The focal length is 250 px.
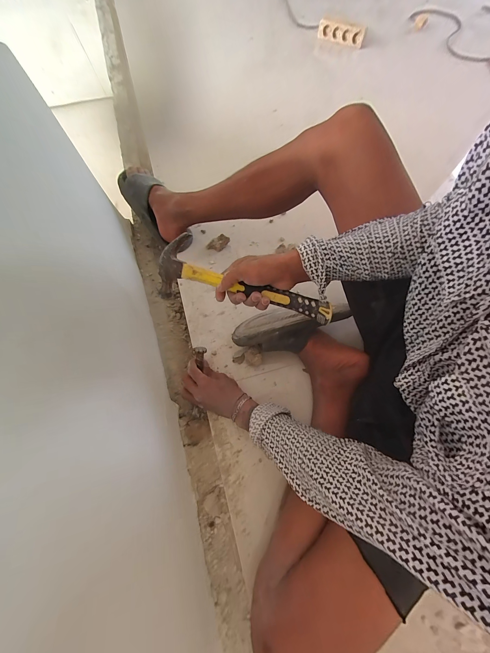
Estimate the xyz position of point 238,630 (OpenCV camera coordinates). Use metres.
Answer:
(-0.010, 0.509, 0.421)

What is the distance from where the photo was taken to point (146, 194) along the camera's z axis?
67.2 centimetres

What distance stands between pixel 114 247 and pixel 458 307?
0.786m

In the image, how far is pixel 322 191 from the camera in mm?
466

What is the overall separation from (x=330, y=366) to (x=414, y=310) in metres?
0.211

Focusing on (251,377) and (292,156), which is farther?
(251,377)

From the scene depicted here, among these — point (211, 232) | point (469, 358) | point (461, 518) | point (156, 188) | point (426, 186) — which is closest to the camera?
point (461, 518)

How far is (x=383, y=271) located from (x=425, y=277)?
85 millimetres

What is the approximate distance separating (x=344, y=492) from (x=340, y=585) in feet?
0.558

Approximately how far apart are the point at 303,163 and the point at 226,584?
76.2cm

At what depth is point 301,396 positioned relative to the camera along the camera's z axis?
1.831 feet

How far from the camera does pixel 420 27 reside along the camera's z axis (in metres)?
1.224

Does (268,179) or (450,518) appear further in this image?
(268,179)

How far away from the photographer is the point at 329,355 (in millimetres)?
513

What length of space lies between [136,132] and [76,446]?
1204mm

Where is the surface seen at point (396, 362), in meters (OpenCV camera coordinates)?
(0.263, 0.063, 0.436)

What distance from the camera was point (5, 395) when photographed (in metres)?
0.543

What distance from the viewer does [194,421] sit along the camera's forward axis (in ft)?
1.827

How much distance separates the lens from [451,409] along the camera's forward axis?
0.246m

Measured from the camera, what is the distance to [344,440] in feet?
1.206

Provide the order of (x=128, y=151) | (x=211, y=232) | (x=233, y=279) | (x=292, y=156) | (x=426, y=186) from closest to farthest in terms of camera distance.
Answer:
(x=233, y=279)
(x=292, y=156)
(x=211, y=232)
(x=128, y=151)
(x=426, y=186)

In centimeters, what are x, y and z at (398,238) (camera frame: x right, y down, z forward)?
(22.1, -12.7, 36.1)

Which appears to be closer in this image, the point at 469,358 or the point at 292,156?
the point at 469,358
